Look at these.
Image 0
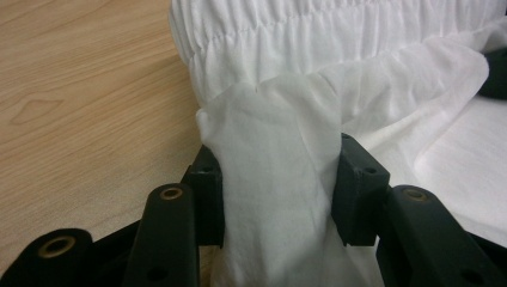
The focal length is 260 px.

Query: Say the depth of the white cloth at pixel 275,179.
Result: Approximately 3.1 in.
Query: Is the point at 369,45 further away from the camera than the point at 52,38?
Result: no
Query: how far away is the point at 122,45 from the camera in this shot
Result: Around 5.6 in.
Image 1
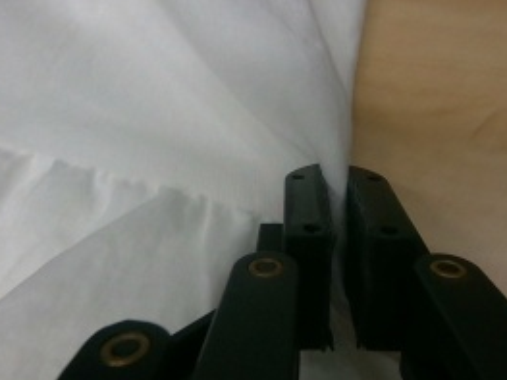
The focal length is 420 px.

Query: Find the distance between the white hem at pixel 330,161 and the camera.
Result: Depth: 4.1 in.
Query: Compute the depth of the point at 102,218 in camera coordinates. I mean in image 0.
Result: The depth is 3.9 in.
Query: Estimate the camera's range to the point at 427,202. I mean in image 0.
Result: Roughly 2.5 in from the viewpoint.
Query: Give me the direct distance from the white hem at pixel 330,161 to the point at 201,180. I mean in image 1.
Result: Just about 1.5 in.
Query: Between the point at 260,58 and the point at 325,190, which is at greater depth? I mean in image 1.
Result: It's the point at 260,58.
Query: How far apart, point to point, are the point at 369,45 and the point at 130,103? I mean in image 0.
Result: Approximately 4.4 in.
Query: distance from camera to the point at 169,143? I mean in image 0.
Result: 4.6 in from the camera.
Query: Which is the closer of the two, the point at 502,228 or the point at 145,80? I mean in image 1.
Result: The point at 502,228, it seems.
